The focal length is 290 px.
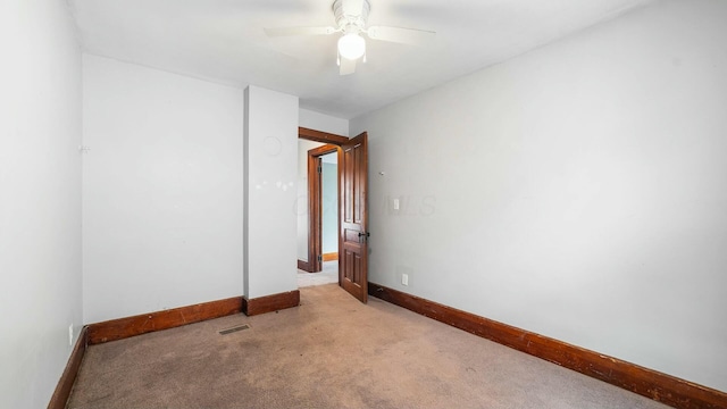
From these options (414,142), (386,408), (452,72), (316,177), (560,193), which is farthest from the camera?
(316,177)

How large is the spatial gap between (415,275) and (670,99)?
254 centimetres

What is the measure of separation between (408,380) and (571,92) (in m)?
2.44

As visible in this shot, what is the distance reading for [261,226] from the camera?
328 cm

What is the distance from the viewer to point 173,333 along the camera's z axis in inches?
107

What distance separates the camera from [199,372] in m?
2.09

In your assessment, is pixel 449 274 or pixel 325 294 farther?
pixel 325 294

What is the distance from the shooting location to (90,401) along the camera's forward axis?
177cm

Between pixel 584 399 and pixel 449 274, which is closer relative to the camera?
pixel 584 399

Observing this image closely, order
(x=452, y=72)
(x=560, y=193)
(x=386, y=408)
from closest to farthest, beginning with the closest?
(x=386, y=408) → (x=560, y=193) → (x=452, y=72)

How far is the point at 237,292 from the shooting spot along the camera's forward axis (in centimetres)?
328

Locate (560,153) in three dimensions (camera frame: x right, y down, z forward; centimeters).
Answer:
(154, -39, 227)

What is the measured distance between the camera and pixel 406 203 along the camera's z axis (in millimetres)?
3539

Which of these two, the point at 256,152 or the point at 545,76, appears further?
the point at 256,152

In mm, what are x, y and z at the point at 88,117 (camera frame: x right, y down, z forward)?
(-2355, -743, 2482)

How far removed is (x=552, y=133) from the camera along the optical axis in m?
2.31

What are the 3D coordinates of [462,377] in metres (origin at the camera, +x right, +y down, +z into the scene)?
(0.70, 1.22, 2.04)

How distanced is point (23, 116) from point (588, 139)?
3224 mm

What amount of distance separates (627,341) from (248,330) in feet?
9.96

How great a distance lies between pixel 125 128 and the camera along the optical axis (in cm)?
264

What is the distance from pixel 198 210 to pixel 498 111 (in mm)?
3110

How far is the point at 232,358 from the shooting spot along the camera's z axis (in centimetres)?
228

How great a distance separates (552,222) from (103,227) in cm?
379
